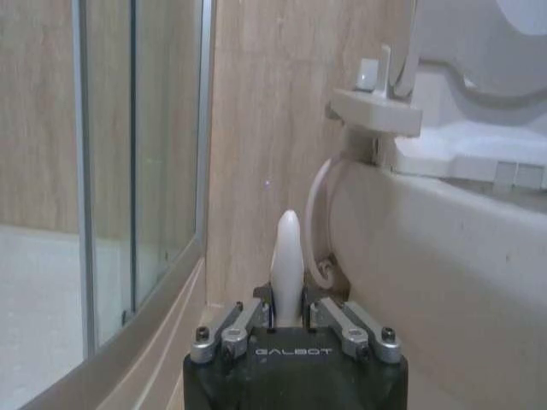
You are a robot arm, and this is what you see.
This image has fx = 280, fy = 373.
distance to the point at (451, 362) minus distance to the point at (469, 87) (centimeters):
-13.7
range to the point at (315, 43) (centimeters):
73.8
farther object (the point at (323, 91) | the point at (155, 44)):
point at (323, 91)
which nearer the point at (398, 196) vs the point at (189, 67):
point at (398, 196)
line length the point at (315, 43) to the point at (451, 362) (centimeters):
63.8
